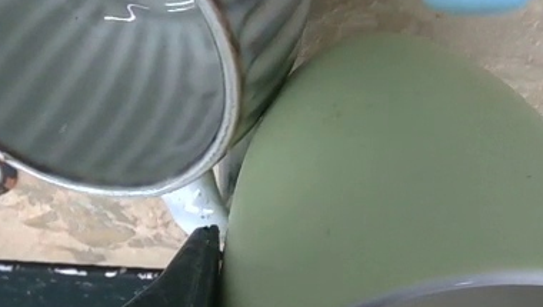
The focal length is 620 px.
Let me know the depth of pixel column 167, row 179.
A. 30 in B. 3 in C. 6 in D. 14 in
C
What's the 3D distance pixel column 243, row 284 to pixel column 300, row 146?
1 in
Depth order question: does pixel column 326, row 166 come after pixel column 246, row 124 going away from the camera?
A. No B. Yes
A
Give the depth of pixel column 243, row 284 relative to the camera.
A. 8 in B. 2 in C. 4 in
C
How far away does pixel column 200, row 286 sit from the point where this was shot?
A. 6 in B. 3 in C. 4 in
C
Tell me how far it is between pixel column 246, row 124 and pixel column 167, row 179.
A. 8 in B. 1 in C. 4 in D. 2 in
B
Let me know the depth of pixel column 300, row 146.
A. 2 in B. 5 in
B
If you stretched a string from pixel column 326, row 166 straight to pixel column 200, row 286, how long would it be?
1 in
